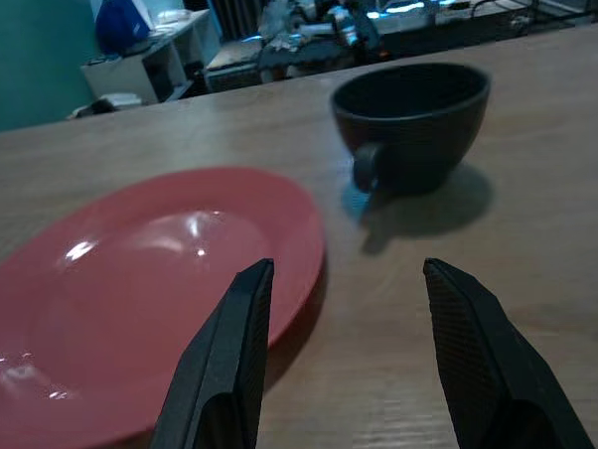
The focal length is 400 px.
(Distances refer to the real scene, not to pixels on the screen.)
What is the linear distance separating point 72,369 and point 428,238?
0.623 ft

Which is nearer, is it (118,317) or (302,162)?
(118,317)

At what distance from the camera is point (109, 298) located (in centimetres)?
23.6

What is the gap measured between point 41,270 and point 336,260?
19.1cm

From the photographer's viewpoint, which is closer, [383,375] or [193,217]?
[383,375]

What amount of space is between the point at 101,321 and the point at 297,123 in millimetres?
262

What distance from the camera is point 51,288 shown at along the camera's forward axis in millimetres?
256

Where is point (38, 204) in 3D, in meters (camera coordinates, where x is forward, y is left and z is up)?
(0.374, 0.236, 0.018)

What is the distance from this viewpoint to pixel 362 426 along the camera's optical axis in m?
0.147

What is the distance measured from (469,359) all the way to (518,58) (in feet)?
1.488

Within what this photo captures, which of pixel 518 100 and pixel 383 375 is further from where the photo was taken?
pixel 518 100

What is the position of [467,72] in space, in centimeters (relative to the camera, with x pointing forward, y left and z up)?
(25.3, -10.4, 9.5)

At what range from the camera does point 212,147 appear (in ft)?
1.318

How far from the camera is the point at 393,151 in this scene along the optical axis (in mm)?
220

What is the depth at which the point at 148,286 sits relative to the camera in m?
0.238

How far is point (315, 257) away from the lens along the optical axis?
0.678 ft

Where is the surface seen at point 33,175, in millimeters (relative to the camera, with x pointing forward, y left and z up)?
(437, 281, 52)

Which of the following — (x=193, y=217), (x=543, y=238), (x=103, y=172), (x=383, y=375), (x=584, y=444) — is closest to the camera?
(x=584, y=444)

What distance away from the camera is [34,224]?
33.8 cm

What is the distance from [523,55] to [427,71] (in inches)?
9.32

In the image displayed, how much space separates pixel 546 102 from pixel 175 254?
12.18 inches

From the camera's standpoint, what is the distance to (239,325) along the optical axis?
3.04 inches

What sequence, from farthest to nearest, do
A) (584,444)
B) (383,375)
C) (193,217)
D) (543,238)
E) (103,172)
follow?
(103,172), (193,217), (543,238), (383,375), (584,444)
